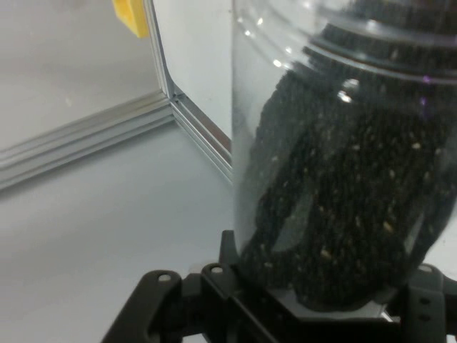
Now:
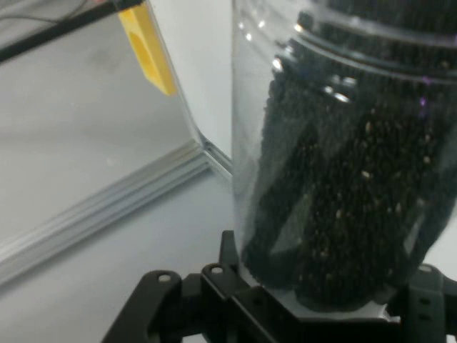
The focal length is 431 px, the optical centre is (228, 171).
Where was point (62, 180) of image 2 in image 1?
[14, 113]
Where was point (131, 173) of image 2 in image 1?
[91, 114]
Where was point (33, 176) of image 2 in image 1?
out of view
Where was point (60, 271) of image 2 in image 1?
[5, 205]
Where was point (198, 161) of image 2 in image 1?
[163, 112]
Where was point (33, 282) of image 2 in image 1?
out of view
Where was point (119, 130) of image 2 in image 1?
[80, 70]
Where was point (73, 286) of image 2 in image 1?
[19, 222]
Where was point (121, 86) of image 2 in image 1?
[86, 24]
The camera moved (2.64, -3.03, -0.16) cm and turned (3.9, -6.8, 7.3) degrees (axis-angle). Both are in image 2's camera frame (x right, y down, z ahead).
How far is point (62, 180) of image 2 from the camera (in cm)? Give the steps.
In image 1: (14, 113)
Lens distortion: small
Corrected for the turn = (14, 113) rotated by (-3.9, 6.8, -7.3) degrees = (72, 168)
Parallax in y = 168 - 180 = -12 px
Pixels from centre = 168 - 171 = -3 px
Depth = (focal length · move down - pixels from centre · move ahead) / parallax = (431 · (-3.03) - (-3) · (-0.16)) / (-12) = (-1305.93 - 0.48) / (-12) = -1306.41 / (-12) = 108.9 cm
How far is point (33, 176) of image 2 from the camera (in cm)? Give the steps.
In image 1: out of view, so can't triangulate
Depth ≈ 109.4 cm
